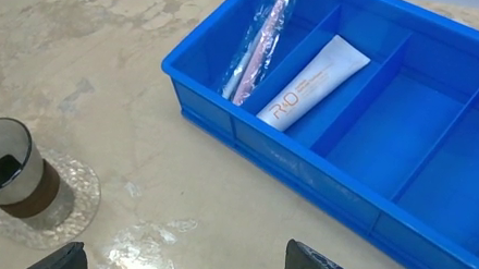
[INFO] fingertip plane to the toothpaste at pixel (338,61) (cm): 33.9
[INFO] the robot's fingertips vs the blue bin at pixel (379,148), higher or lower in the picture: lower
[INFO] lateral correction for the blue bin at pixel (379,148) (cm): right: 19.7
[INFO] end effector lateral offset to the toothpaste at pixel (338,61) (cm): right: 16.7
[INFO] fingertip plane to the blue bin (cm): 23.8
